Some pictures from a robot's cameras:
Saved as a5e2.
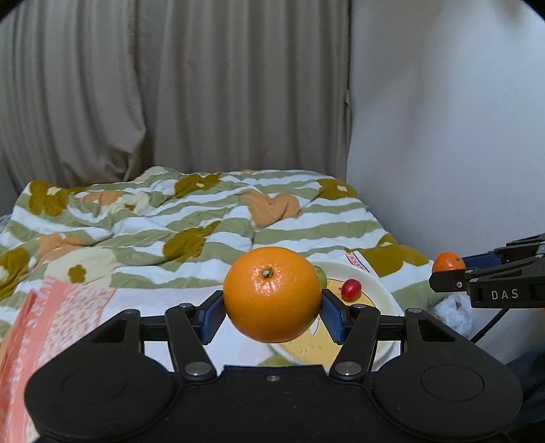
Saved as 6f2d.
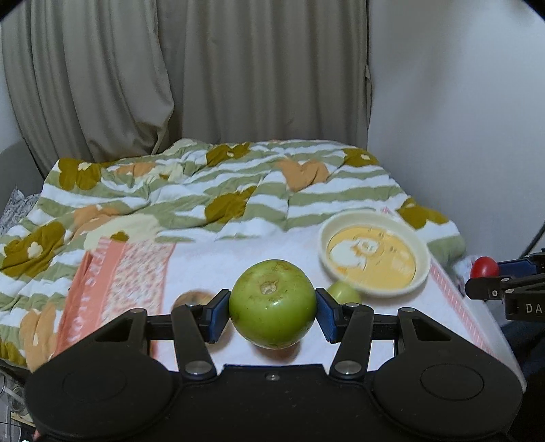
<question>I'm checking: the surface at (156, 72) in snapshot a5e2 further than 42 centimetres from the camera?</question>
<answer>Yes.</answer>
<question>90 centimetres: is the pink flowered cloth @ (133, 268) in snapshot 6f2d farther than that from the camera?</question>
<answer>No.</answer>
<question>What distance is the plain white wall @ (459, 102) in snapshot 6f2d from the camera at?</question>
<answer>64.0 centimetres.</answer>
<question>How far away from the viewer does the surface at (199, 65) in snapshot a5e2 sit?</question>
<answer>104.9 centimetres.</answer>
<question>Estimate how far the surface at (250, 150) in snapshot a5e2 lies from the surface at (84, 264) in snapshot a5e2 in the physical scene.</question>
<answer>104.7 centimetres.</answer>
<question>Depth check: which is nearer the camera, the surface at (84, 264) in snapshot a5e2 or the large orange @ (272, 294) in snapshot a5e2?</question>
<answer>The large orange @ (272, 294) in snapshot a5e2.</answer>
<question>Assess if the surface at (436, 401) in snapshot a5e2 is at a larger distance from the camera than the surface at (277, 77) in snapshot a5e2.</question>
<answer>No.</answer>
